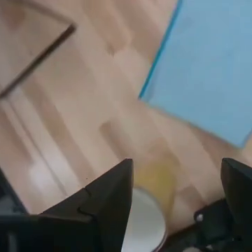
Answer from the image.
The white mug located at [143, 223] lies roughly 15cm from the fingertips.
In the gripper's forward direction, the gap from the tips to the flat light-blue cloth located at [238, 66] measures 22cm.
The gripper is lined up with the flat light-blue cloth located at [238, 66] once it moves 10cm right and 2cm up.
